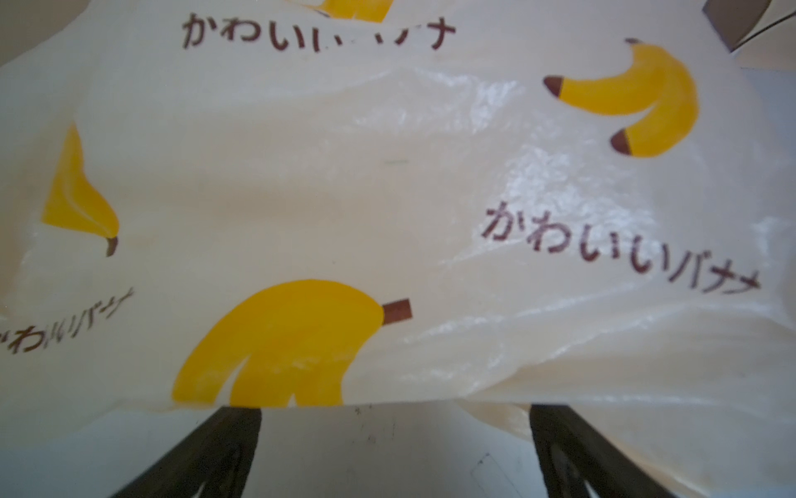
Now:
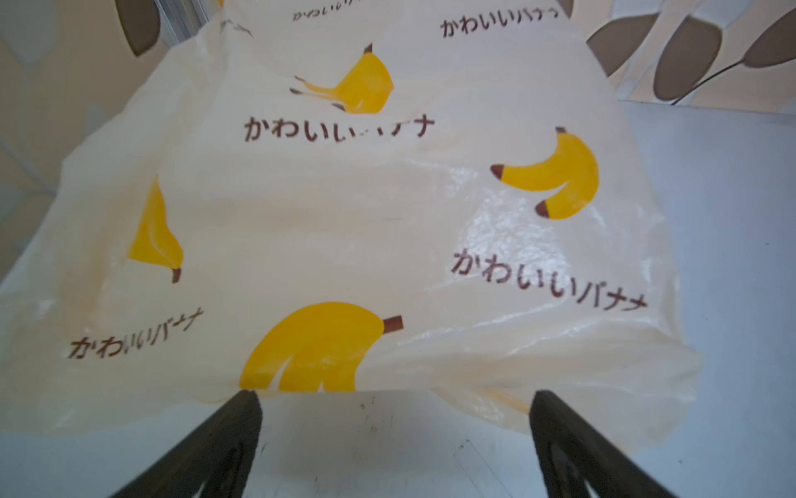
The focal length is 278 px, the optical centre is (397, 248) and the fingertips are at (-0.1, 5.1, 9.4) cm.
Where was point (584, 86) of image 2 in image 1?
out of view
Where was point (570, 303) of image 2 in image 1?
[659, 281]
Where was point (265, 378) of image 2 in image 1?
[210, 388]
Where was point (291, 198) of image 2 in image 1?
[249, 130]
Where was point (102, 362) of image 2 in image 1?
[16, 358]
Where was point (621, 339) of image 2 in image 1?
[717, 334]
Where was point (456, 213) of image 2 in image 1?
[491, 150]
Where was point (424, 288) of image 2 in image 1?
[442, 260]
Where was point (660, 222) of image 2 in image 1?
[783, 167]
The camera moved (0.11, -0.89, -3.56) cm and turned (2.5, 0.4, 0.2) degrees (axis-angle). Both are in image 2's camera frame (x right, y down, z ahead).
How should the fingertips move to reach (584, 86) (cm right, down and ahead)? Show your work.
In image 1: out of view, so can't triangulate
Estimated depth ≈ 15.2 cm
Right of the camera ≈ 10.3 cm
Down from the camera ≈ -8.3 cm
Offset = (right, down, depth) - fingertips = (10.3, -8.3, 15.2) - (-0.1, 5.1, 9.4) = (10.4, -13.4, 5.8) cm
Between the fingers? no
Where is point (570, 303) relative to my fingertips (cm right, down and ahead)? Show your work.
In image 1: (659, 281)
Lens distortion: small
Without the rotation = (659, 281) rotated by (-2.5, -0.4, -0.2) degrees = (657, 292)
Disparity in x = 657 - 570 = 87 px
Pixels from centre = 657 - 397 = 260 px
Depth = (focal length × move right - pixels from centre × move ahead) / disparity = (278 × 0.11 - 260 × (-3.56)) / 87 = (30.58 - (-925.6)) / 87 = 956.18 / 87 = 11.0 cm
Right of the camera ≈ 6.9 cm
Down from the camera ≈ 2.0 cm
Offset = (right, down, depth) - fingertips = (6.9, 2.0, 11.0) - (-0.1, 5.1, 9.4) = (7.0, -3.1, 1.6) cm
Between the fingers? no
